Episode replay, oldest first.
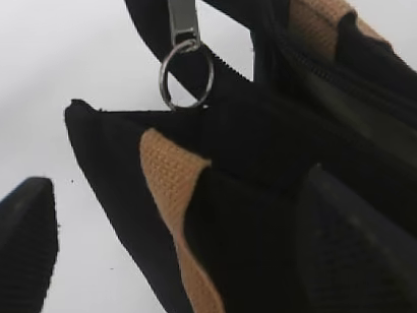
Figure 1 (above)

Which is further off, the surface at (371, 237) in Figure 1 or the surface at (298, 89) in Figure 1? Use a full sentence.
Of the surface at (371, 237) in Figure 1 and the surface at (298, 89) in Figure 1, the more distant from the viewpoint is the surface at (298, 89) in Figure 1.

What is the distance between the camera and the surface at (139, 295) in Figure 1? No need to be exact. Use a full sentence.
The surface at (139, 295) in Figure 1 has a depth from the camera of 13 inches.

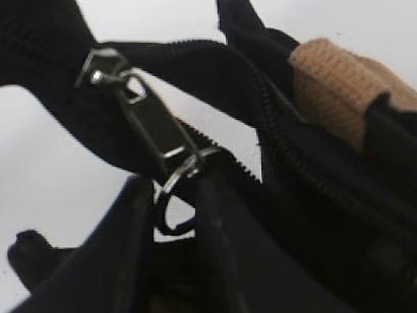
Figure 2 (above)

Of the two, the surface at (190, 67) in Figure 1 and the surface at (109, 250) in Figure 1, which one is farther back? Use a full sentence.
For the surface at (190, 67) in Figure 1 versus the surface at (109, 250) in Figure 1, the deeper object is the surface at (109, 250) in Figure 1.

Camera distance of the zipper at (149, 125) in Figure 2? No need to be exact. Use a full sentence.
The image puts the zipper at (149, 125) in Figure 2 at a depth of 4 inches.

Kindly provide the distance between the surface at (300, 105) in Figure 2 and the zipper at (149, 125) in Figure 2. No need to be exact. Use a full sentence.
The vector from the surface at (300, 105) in Figure 2 to the zipper at (149, 125) in Figure 2 has a length of 2 inches.

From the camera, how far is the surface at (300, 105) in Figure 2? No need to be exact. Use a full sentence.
Measured from the camera, the surface at (300, 105) in Figure 2 is 6 inches away.

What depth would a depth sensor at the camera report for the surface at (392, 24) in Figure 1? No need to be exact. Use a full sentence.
The surface at (392, 24) in Figure 1 lies at roughly 15 inches from the camera.

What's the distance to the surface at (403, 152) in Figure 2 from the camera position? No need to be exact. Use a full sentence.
The distance between the camera and the surface at (403, 152) in Figure 2 comes out to 5 inches.

